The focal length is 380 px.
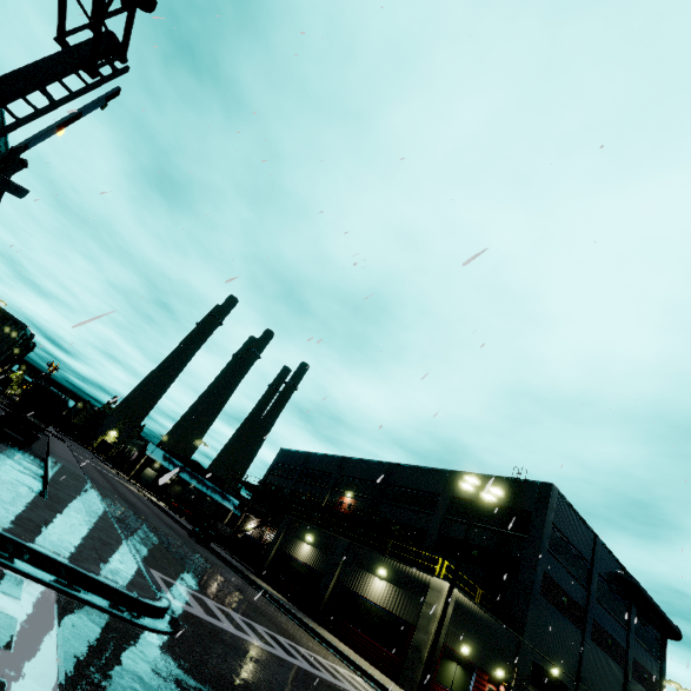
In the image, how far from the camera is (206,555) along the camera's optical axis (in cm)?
2568

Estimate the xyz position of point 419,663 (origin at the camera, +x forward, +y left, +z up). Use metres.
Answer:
(17.75, -3.43, -14.80)

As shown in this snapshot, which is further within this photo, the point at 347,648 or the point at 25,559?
the point at 347,648

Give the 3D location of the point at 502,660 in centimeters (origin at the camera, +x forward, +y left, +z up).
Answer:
(2143, -874, -1766)

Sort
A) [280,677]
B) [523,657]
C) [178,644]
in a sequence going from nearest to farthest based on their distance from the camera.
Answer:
[178,644]
[280,677]
[523,657]

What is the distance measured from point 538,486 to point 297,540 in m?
18.7

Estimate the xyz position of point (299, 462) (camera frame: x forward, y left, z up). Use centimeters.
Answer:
(5306, 657, -1631)

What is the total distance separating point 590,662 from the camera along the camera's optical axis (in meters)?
27.4

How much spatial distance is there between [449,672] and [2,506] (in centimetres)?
2121

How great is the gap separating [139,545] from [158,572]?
3.17m

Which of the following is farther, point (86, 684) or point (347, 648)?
point (347, 648)

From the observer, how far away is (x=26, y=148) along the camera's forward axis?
22.9 ft

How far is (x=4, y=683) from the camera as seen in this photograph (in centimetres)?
340

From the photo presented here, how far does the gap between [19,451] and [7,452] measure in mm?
3618

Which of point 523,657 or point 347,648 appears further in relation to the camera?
point 523,657

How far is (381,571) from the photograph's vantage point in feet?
73.8

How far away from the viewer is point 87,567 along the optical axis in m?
6.87

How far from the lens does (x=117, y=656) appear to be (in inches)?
202

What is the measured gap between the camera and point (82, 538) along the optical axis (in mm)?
8680

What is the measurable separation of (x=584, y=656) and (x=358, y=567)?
1761 centimetres

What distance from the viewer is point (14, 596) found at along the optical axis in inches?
197

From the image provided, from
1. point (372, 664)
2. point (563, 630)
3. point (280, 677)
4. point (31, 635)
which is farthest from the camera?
point (563, 630)

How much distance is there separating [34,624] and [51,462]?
1961 centimetres
